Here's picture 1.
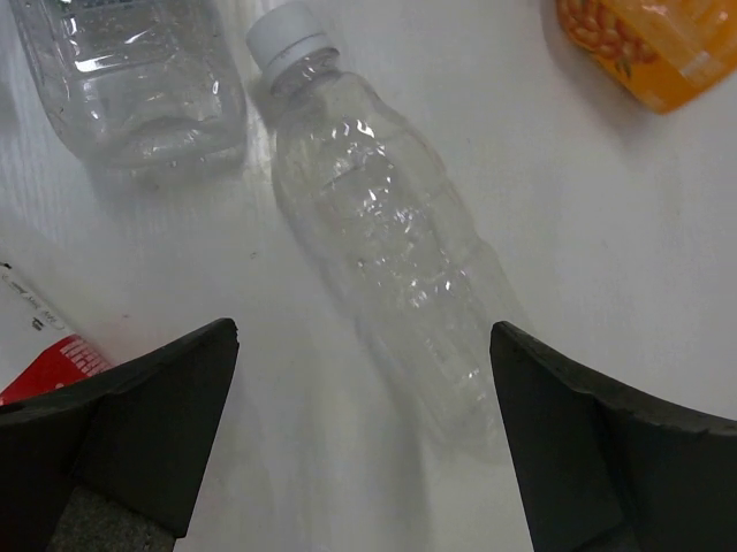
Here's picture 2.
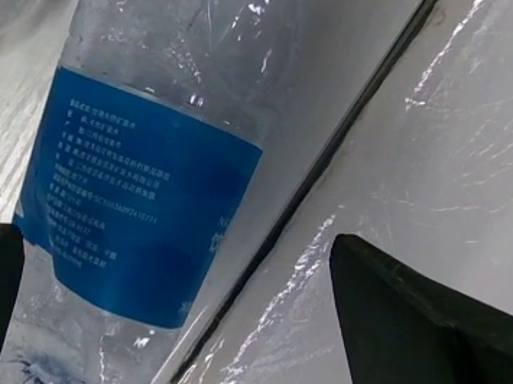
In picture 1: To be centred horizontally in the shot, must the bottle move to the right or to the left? right
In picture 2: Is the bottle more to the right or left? left
